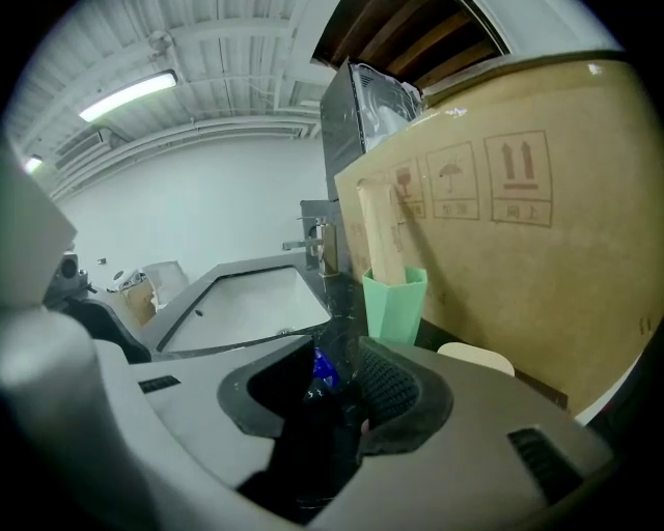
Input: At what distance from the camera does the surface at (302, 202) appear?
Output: It's about 2.243 m away.
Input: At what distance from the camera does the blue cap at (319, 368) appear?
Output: It's about 0.106 m away.
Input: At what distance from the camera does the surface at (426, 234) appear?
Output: It's about 0.168 m away.
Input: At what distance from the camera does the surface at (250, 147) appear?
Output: It's about 1.914 m away.
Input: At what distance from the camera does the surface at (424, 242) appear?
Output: It's about 0.174 m away.
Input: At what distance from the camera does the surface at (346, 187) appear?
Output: It's about 0.317 m away.
